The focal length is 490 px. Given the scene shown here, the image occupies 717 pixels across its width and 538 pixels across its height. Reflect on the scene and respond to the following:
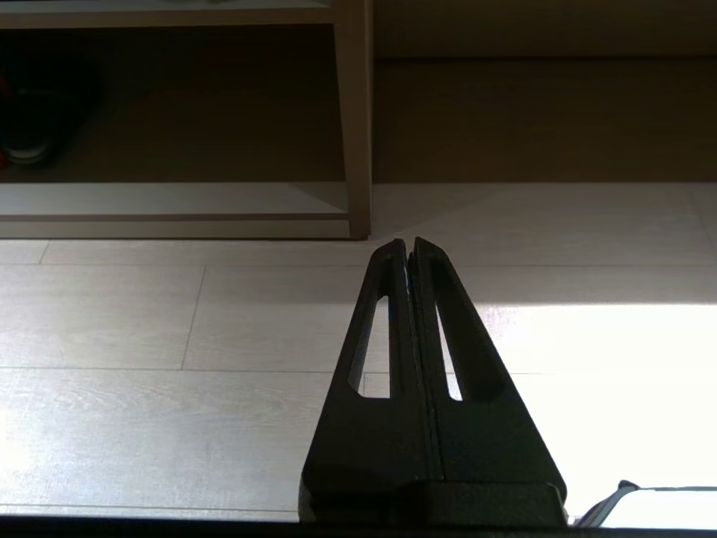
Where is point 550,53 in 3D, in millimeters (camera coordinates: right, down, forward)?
(443, -499, 1119)

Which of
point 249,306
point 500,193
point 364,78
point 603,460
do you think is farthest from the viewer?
point 500,193

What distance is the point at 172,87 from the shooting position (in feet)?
3.371

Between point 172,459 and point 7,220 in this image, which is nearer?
point 172,459

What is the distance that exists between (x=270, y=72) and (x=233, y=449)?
0.761 m

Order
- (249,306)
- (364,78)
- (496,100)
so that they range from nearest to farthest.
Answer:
1. (364,78)
2. (249,306)
3. (496,100)

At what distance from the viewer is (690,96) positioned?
3.448ft

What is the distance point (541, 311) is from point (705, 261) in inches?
12.46

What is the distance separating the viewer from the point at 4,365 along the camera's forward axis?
0.791m

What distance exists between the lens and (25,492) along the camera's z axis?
2.248 ft

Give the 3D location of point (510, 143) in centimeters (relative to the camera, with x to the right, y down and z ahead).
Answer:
(31.4, -26.0, 100.1)

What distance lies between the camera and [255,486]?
0.676 meters

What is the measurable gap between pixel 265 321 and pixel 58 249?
43.5 centimetres

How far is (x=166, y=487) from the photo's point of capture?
2.232ft

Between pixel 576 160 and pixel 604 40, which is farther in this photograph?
pixel 604 40

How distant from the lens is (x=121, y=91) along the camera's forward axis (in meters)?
1.028

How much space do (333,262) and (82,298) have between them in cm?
44.3

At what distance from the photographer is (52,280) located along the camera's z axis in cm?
87.3

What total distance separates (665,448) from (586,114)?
68.9cm

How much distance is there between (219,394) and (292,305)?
0.182 metres

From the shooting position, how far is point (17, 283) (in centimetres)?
87.5

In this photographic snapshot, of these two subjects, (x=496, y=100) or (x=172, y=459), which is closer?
(x=172, y=459)

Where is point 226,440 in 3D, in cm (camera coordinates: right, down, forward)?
(-19.4, 25.2, 71.2)
